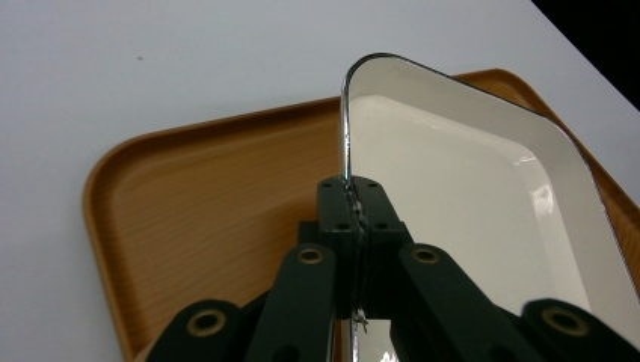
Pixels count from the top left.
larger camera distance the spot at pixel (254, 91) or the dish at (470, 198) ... spot at pixel (254, 91)
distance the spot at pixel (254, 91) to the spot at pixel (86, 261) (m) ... 0.144
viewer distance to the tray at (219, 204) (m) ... 0.178
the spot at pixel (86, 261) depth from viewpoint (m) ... 0.147
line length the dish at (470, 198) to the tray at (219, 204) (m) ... 0.132
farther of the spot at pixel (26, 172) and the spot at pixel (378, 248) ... spot at pixel (26, 172)
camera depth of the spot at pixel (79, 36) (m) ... 0.203
